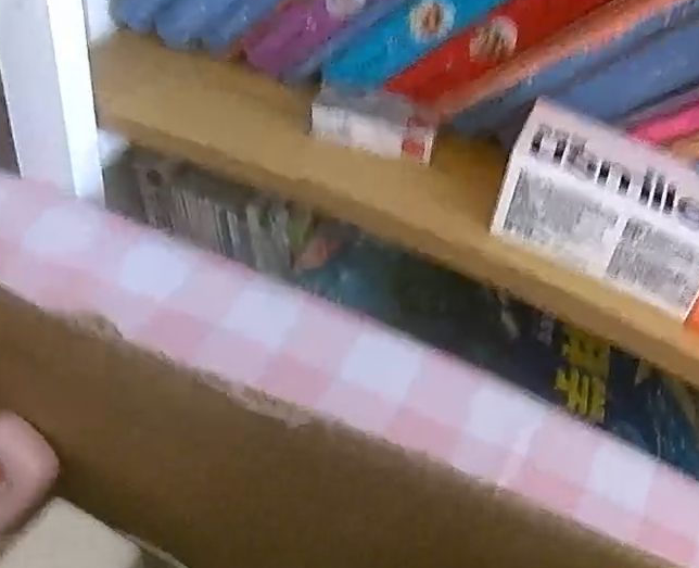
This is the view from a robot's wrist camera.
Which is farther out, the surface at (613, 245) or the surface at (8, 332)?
surface at (613, 245)

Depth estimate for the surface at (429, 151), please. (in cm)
35.0

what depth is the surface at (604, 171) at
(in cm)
30.4

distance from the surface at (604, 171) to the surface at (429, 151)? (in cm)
8.0

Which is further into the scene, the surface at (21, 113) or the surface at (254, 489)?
surface at (21, 113)

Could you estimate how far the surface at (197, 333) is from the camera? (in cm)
31.9

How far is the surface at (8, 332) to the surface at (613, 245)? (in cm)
22.1

